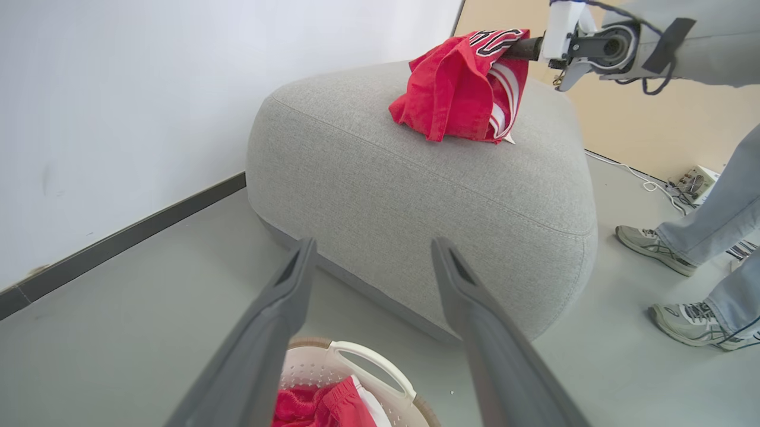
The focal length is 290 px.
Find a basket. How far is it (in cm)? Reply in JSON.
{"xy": [315, 365], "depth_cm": 34.6}
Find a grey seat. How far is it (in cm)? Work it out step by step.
Location: (357, 185)
Opposite edges: (247, 176), (596, 225)
Size in pixels = √((596 − 247)² + (225 − 176)²) = 352 px
True size ≈ 52.8 cm
Distance = focal length × true size ÷ size in pixels = 290 × 52.8 ÷ 352 = 43.5 cm
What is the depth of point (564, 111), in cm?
71.5
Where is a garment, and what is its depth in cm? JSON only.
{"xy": [460, 99], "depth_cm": 33.6}
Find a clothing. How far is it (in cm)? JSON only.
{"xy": [310, 407], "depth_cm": 31.8}
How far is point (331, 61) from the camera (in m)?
0.839
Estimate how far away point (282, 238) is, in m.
0.570
